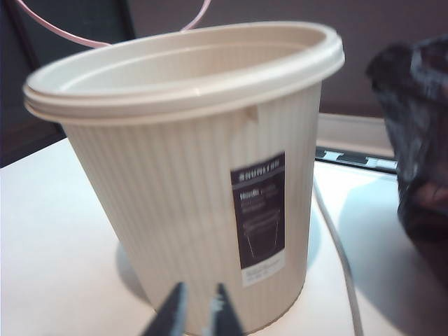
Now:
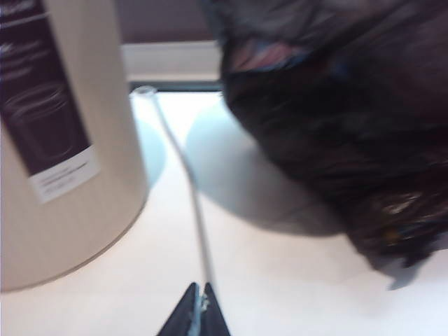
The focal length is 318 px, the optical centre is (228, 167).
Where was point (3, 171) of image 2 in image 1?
[228, 265]
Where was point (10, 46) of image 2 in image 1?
[257, 190]
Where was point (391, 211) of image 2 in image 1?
out of view
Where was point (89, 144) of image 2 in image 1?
[284, 247]
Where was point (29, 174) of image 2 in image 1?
[241, 268]
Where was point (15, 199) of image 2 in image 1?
[228, 283]
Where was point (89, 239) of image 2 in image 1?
[263, 315]
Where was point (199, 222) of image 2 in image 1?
[355, 322]
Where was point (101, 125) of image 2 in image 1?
[294, 232]
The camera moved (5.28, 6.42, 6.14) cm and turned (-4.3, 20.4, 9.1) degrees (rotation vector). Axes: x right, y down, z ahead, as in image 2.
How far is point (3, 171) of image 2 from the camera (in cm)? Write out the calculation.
Match in image 1: (228, 265)
Lens distortion: small
Without the rotation = (228, 265) rotated by (4.3, -20.4, -9.1) degrees = (126, 252)
Parallax in x = 126 - 3 = 123 px
Pixels from centre = 126 - 228 = -102 px
Depth = (focal length · move right - pixels from centre · move ahead) / parallax = (318 · 5.28 - (-102) · 6.14) / 123 = (1679.04 - (-626.28)) / 123 = 2305.32 / 123 = 18.7 cm
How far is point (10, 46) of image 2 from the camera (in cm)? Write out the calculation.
Match in image 1: (257, 190)
Lens distortion: small
Without the rotation = (257, 190) rotated by (4.3, -20.4, -9.1) degrees = (144, 171)
Parallax in x = 144 - 10 = 134 px
Pixels from centre = 144 - 228 = -84 px
Depth = (focal length · move right - pixels from centre · move ahead) / parallax = (318 · 5.28 - (-84) · 6.14) / 134 = (1679.04 - (-515.76)) / 134 = 2194.8 / 134 = 16.4 cm
